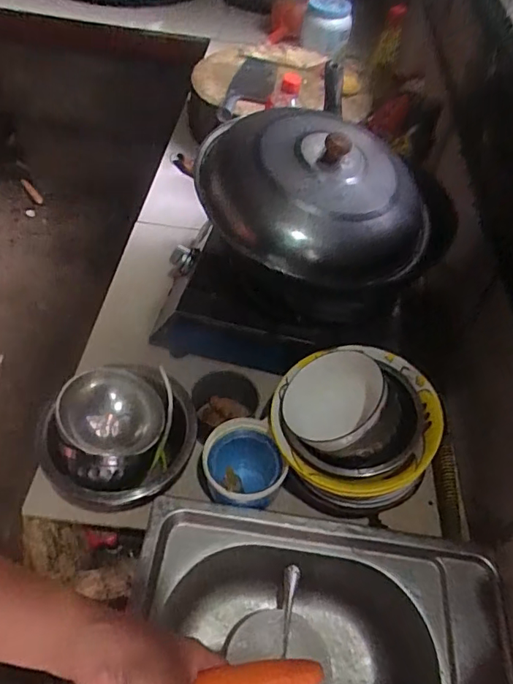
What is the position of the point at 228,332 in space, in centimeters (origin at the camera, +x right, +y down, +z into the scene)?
(-4.1, -1.3, 75.8)

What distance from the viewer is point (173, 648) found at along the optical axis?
1.212ft

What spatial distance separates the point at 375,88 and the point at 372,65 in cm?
5.7

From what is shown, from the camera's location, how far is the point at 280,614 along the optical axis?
0.646 metres

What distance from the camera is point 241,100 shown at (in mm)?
1059

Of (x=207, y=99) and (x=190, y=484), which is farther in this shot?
(x=207, y=99)

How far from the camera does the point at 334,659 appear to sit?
0.668m

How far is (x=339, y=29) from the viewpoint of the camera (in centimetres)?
126.2

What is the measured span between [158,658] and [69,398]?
36.9 cm

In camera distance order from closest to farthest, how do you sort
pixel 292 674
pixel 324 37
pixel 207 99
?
pixel 292 674
pixel 207 99
pixel 324 37

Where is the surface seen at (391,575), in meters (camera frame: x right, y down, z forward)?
(0.159, 0.275, 0.607)

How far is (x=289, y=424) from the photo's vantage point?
614mm

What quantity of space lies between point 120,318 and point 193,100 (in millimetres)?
555

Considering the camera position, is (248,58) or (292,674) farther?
(248,58)

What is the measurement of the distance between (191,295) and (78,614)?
1.623 ft

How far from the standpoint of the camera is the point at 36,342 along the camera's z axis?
1935 millimetres

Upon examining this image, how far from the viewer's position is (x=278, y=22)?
4.454 feet

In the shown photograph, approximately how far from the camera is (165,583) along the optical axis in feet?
1.869

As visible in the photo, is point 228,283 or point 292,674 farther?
point 228,283

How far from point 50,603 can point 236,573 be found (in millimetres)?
369

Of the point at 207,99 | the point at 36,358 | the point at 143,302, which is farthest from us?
the point at 36,358

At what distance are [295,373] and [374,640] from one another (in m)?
0.365

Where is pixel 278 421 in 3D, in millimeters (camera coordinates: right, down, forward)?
(26, 96, 626)
